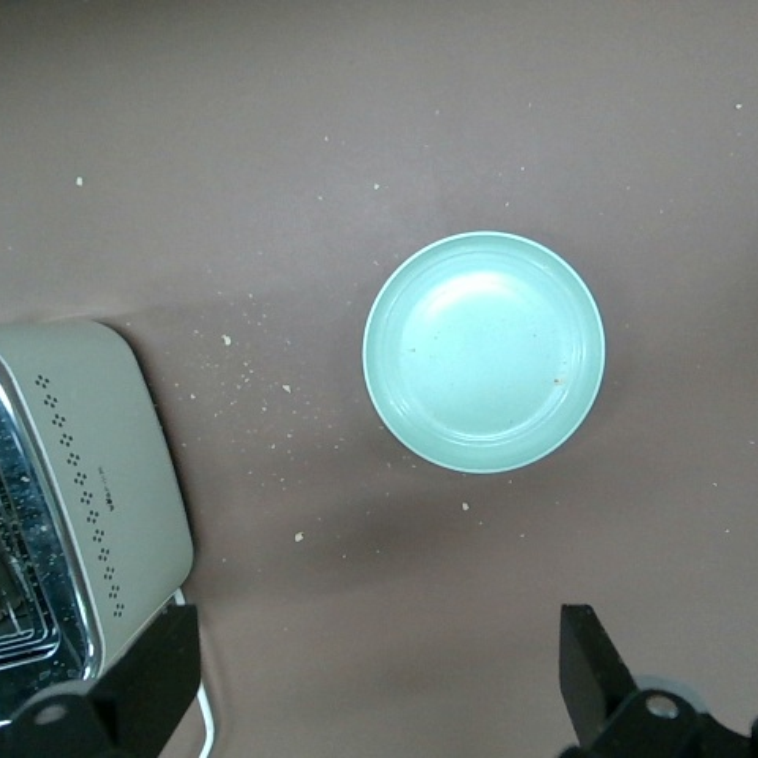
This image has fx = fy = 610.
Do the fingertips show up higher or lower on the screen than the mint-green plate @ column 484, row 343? lower
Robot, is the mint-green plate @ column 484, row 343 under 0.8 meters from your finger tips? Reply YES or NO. YES
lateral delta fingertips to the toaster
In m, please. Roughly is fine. 0.21 meters to the left
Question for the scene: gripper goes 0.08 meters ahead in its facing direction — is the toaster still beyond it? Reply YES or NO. YES
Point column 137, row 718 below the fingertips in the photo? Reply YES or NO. YES
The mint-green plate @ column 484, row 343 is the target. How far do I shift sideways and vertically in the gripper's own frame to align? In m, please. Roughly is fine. 0.06 meters to the right; 0.07 meters up
